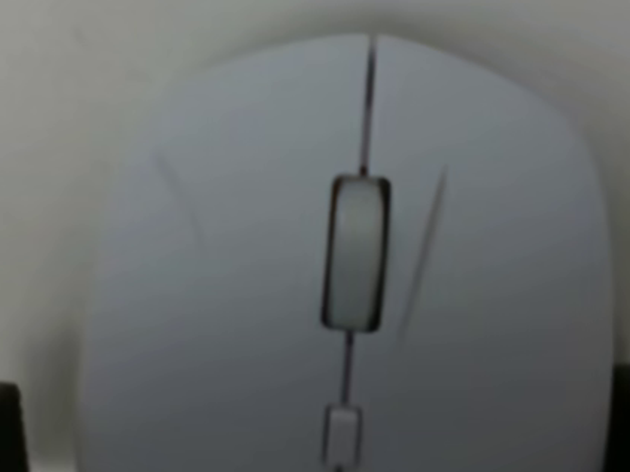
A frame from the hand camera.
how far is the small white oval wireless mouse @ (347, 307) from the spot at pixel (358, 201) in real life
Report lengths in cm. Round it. ~1 centimetre.
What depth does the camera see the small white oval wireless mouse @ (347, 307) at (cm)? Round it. ~10 centimetres.
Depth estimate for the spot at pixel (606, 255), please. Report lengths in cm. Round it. ~10 centimetres.
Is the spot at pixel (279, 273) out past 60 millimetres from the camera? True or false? True.
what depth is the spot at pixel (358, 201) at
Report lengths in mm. ~99 millimetres.
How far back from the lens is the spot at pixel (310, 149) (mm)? ~100 millimetres.
